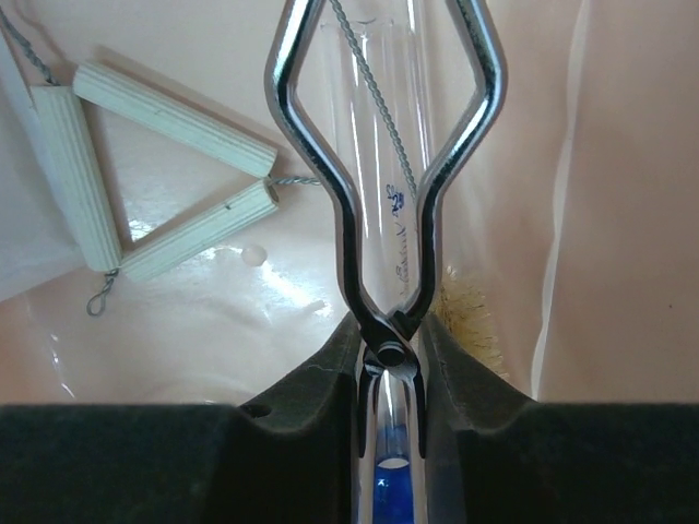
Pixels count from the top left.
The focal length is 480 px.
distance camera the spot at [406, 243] ~16.0 cm
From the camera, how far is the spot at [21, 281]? ~15.1 cm
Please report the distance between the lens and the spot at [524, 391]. ~15.8 cm
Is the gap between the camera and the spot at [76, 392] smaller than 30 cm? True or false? true
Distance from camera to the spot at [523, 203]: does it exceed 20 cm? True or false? false
